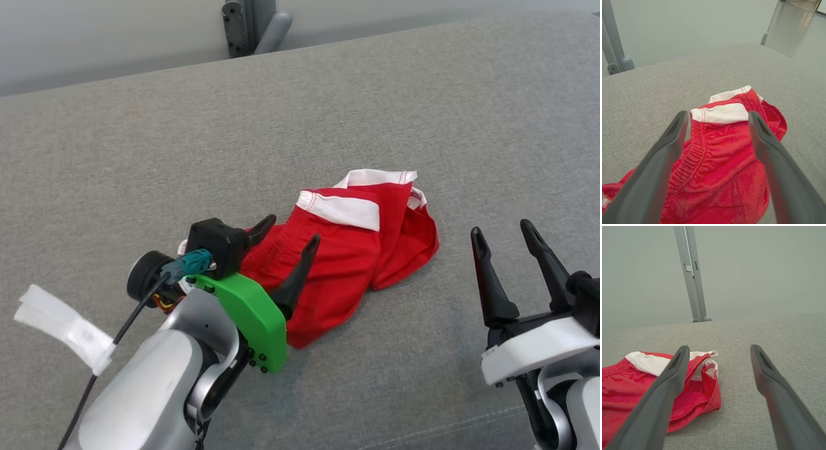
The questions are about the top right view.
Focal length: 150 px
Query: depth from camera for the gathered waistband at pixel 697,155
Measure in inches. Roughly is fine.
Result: 6
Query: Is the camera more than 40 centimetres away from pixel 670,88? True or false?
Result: False.
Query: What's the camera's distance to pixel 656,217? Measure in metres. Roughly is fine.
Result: 0.06
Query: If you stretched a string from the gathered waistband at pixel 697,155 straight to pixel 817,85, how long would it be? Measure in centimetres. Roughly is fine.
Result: 42
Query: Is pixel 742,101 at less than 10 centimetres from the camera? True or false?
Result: False.
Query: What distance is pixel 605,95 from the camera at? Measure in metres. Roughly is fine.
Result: 0.28
